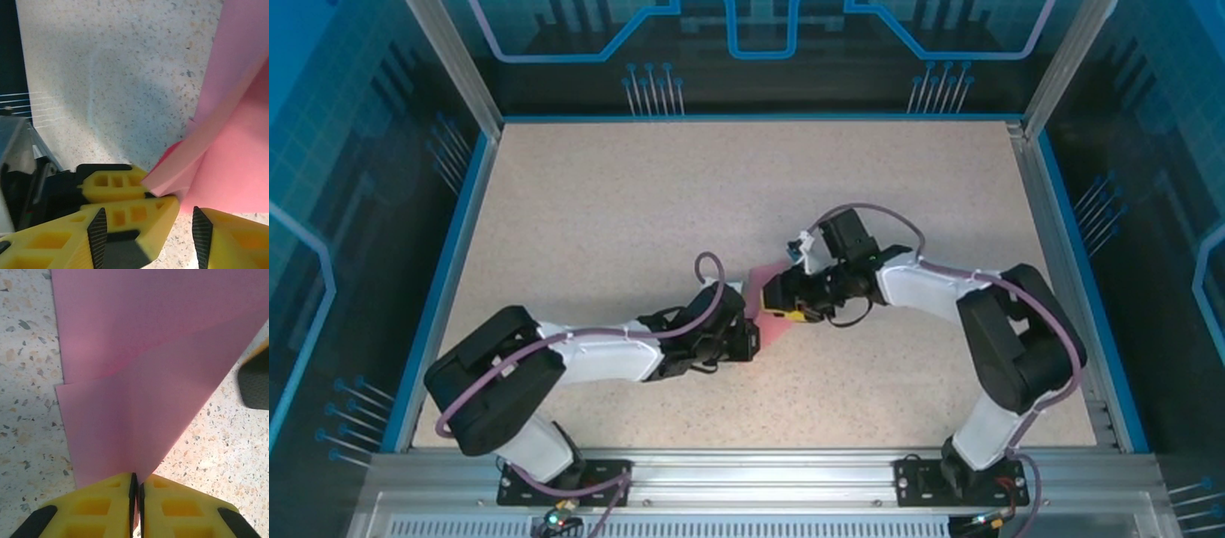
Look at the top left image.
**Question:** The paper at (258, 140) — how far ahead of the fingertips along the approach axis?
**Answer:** Close to 0.038 metres.

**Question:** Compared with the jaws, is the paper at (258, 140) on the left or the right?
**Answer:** Right, that's it.

